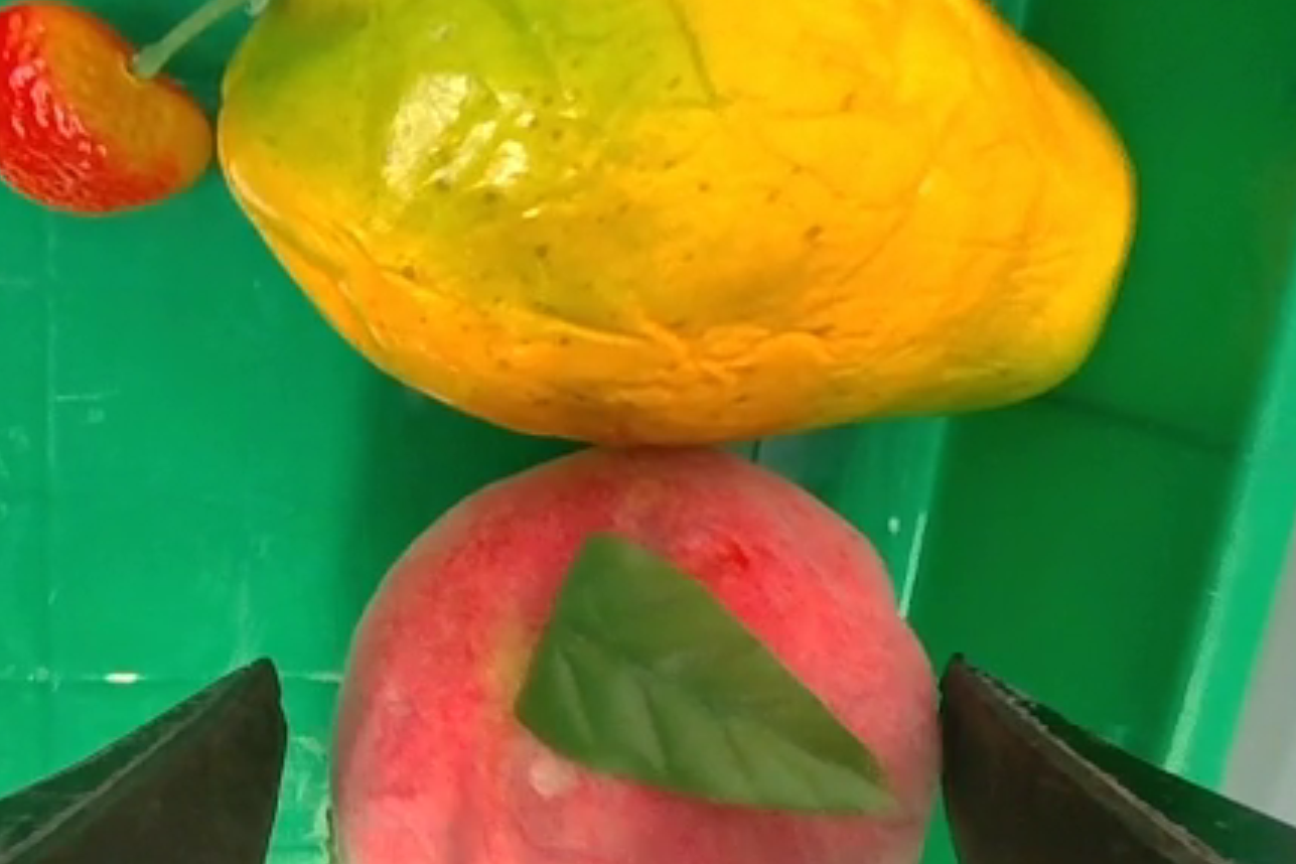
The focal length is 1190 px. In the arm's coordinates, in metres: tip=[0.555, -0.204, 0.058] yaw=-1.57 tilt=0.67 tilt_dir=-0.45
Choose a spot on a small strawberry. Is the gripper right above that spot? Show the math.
Small strawberry: at (70, 104)
Spot straight below the gripper: (607, 699)
Offset right in the picture ≈ -0.056 m
Offset up in the picture ≈ 0.071 m
Picture right, in the arm's axes = (cos(yaw), sin(yaw)) = (cos(-1.57), sin(-1.57)) = (0.001, -1.000)
Picture up, in the arm's axes = (-sin(yaw), cos(yaw)) = (1.000, 0.001)
Move = offset right × picture right + offset up × picture up = -0.056 × (0.001, -1.000) + 0.071 × (1.000, 0.001) = (0.071, 0.056) m
Goal = tip + move = (0.555, -0.204) + (0.071, 0.056) = (0.626, -0.148) m
Distance to move = √(0.071² + 0.056²) = 0.090 m
Lined up (within 0.02 m)? 0.090 ≥ 0.02, so no
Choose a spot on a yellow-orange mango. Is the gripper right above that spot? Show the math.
Yellow-orange mango: at (660, 125)
Spot straight below the gripper: (607, 699)
Offset right in the picture ≈ -0.002 m
Offset up in the picture ≈ 0.067 m
Picture right, in the arm's axes = (cos(yaw), sin(yaw)) = (cos(-1.57), sin(-1.57)) = (0.001, -1.000)
Picture up, in the arm's axes = (-sin(yaw), cos(yaw)) = (1.000, 0.001)
Move = offset right × picture right + offset up × picture up = -0.002 × (0.001, -1.000) + 0.067 × (1.000, 0.001) = (0.067, 0.002) m
Goal = tip + move = (0.555, -0.204) + (0.067, 0.002) = (0.622, -0.202) m
Distance to move = √(0.067² + 0.002²) = 0.067 m
Lined up (within 0.02 m)? 0.067 ≥ 0.02, so no
